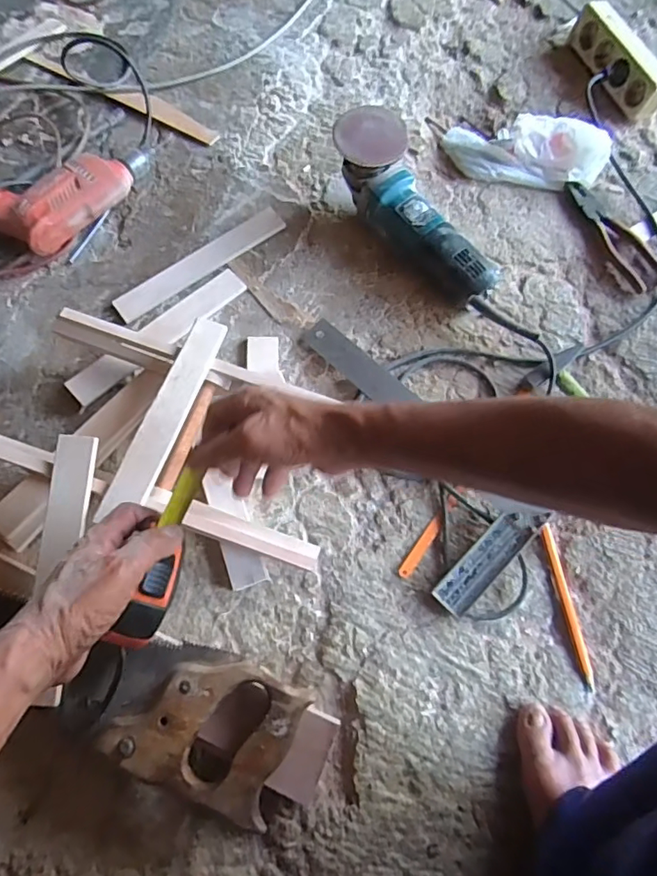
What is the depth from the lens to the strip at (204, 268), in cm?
68.2
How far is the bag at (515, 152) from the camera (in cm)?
74.1
